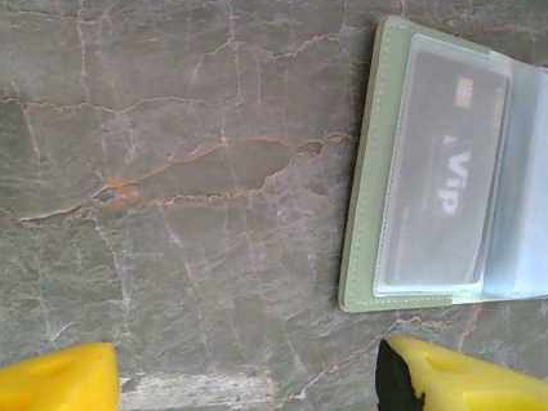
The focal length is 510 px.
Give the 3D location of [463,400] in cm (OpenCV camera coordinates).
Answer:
(2.5, 2.6, 7.1)

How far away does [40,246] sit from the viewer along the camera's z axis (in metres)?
0.130

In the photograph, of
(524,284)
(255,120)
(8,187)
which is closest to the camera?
(8,187)

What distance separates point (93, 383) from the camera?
8.1 cm

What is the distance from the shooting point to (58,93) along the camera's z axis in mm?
128

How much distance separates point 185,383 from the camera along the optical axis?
0.158 metres

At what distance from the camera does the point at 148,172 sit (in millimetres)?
143

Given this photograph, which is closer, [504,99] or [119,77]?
[119,77]

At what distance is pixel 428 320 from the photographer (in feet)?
0.701

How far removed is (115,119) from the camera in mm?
136

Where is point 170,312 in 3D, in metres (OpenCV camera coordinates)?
(-0.031, 0.032, 0.153)

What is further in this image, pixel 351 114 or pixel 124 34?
pixel 351 114

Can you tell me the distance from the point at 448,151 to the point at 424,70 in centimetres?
3.3

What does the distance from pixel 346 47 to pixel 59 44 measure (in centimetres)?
9.5

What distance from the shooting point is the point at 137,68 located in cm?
13.8

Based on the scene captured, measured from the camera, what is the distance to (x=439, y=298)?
0.681ft

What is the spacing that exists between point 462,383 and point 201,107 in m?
0.104

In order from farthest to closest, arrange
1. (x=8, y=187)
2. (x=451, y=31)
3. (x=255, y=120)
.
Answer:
(x=451, y=31)
(x=255, y=120)
(x=8, y=187)

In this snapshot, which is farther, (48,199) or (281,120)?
(281,120)

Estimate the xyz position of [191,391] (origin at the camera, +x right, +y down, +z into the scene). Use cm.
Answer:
(-2.6, 5.8, 16.0)

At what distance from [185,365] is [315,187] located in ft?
0.235

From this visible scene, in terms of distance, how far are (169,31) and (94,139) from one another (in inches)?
1.49

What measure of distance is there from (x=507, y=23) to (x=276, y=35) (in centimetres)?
11.7
